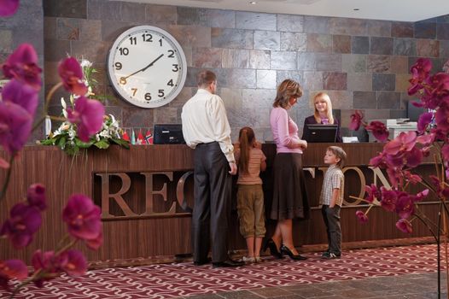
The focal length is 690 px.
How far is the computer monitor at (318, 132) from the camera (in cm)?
685.9
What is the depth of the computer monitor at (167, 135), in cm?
637.9
